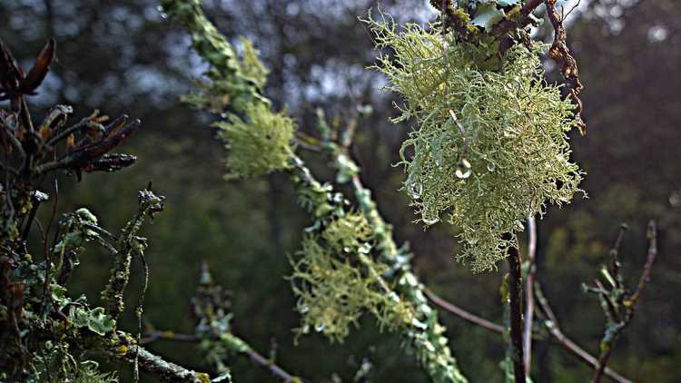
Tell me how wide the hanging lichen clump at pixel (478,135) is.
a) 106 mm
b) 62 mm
b

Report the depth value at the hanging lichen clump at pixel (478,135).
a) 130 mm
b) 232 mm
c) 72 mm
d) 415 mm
b

